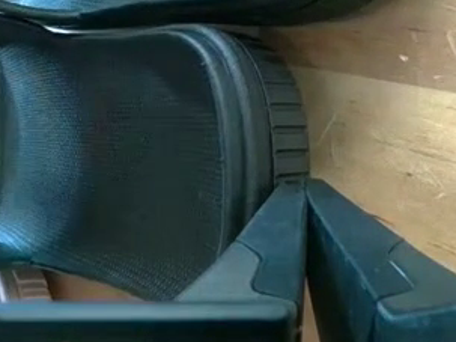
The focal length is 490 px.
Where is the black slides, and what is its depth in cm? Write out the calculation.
Location: (88, 161)
Endpoints: (101, 281), (114, 31)
Size in pixels = √((114 - 101)² + (281 - 31)²) = 250 px
True size ≈ 7.8 cm
Distance from the camera = focal length × true size / size in pixels = 490 × 7.8 / 250 = 15.3 cm
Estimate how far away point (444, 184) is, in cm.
9.9
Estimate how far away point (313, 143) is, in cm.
12.3
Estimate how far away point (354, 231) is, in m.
0.078
